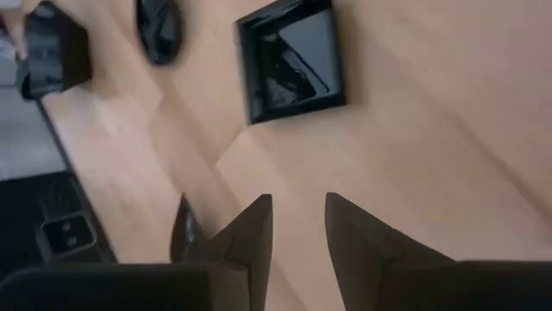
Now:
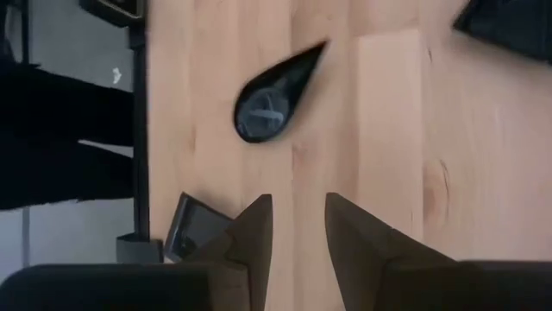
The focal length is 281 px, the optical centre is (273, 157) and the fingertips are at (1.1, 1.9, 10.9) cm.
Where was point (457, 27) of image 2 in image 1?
[255, 122]
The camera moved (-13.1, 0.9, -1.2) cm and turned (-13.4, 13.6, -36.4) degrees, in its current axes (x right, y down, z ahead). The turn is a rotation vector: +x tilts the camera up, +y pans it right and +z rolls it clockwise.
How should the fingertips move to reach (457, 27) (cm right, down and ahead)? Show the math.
In image 1: (255, 122)
Lens distortion: small
With the camera's turn undone = (255, 122) rotated by (13.4, -13.6, 36.4) degrees = (236, 28)
Disparity in x = 236 - 457 = -221 px
Pixels from centre = 236 - 273 = -37 px
Depth = (focal length * move right - pixels from centre * move ahead) / disparity = (281 * (-13.1) - (-37) * (-1.2)) / (-221) = (-3681.1 - 44.4) / (-221) = -3725.5 / (-221) = 16.9 cm
Right of the camera: about 11.3 cm
Down from the camera: about -7.9 cm
From the fingertips = (right, down, depth) - fingertips = (11.3, -7.9, 16.9) - (1.1, 1.9, 10.9) = (10.2, -9.8, 6.0) cm
Between the fingers? no
